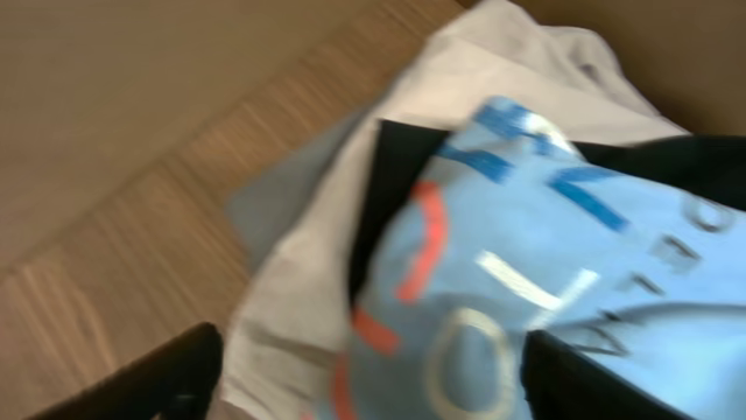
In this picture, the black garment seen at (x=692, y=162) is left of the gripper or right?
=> That's right.
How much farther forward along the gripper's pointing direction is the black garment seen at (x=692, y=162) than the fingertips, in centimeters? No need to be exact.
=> It's 8 centimeters.
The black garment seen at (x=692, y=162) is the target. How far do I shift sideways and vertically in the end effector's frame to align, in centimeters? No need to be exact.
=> Move 13 centimeters right and 2 centimeters up.
